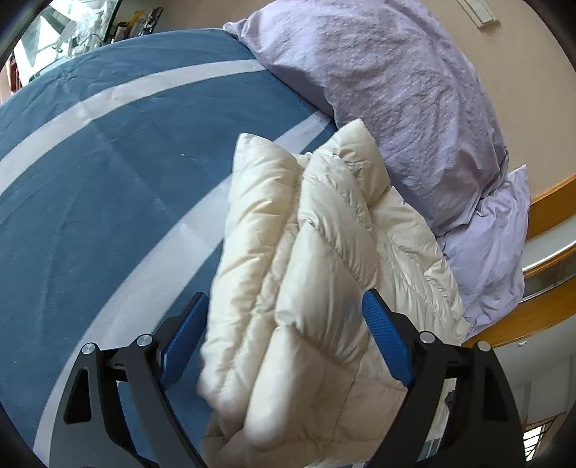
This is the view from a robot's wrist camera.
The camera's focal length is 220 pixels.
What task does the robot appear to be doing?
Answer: It appears to be handling clothing or other soft fabric items.
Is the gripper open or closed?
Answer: It is open.
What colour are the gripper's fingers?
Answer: The gripper's fingers are black.
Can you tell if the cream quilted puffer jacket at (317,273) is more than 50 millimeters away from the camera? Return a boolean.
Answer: true
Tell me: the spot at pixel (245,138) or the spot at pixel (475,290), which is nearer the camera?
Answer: the spot at pixel (245,138)
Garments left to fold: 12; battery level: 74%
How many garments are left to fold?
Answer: 12 garments
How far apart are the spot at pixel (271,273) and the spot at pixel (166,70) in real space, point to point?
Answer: 211 millimeters
